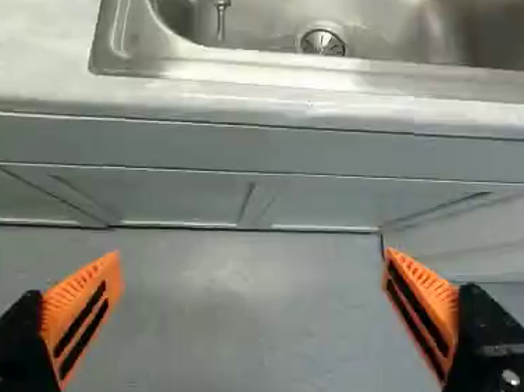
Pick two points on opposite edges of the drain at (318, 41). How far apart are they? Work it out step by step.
Real span ~ 8.3 cm
Edge pixels: (299, 40), (343, 43)
Span in pixels = sqrt((343 - 299)**2 + (43 - 40)**2) = 44 px
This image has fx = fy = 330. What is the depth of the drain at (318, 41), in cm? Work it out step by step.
Distance = focal length * real span / span in pixels = 330 * 8.3 / 44 = 62.3 cm
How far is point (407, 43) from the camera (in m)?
0.62
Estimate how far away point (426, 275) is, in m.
0.15
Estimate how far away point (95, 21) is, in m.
0.34
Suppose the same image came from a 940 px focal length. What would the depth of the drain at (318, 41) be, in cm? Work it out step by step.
Distance = focal length * real span / span in pixels = 940 * 8.3 / 44 = 177.3 cm
